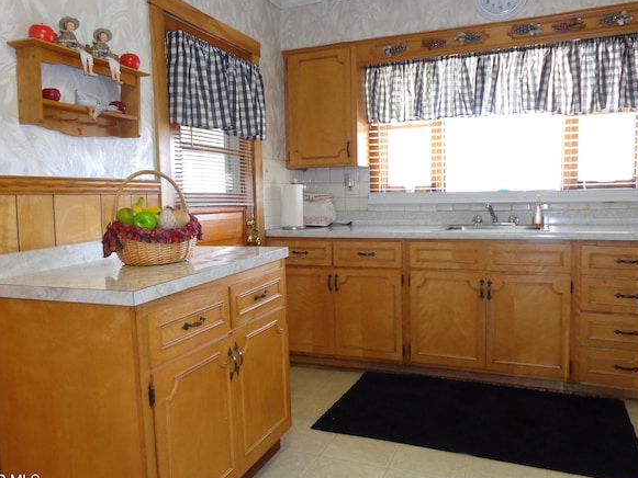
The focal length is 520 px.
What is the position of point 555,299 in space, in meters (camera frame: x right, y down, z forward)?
(1.30, 0.34, 2.87)

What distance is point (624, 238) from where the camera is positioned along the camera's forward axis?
2.68m

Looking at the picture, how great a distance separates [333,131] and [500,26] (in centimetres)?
124

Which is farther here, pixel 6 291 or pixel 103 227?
pixel 103 227

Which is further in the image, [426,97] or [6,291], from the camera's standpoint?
[426,97]

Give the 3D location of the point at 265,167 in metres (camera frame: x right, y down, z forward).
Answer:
(-0.37, -0.49, 3.52)

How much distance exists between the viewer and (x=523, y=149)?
3441 millimetres

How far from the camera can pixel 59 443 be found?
5.05 feet

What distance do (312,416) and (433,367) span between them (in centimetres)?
90

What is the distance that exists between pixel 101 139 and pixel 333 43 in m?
2.05

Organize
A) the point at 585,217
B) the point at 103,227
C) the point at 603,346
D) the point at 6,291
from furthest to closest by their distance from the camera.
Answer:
the point at 585,217, the point at 603,346, the point at 103,227, the point at 6,291

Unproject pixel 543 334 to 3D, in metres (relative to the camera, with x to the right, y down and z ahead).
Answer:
(1.26, 0.54, 2.91)

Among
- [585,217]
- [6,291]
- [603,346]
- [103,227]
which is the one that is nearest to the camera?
[6,291]

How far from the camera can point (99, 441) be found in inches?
58.4

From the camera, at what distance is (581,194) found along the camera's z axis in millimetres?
3283

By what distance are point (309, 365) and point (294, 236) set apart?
2.89 ft

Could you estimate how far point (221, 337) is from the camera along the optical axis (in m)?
1.82

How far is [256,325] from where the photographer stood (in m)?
2.06

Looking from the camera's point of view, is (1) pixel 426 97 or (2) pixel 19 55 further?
(1) pixel 426 97

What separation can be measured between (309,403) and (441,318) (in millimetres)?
937

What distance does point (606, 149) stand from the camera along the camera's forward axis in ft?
10.7

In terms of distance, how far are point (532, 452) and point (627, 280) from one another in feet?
3.55

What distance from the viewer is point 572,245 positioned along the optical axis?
2805 millimetres
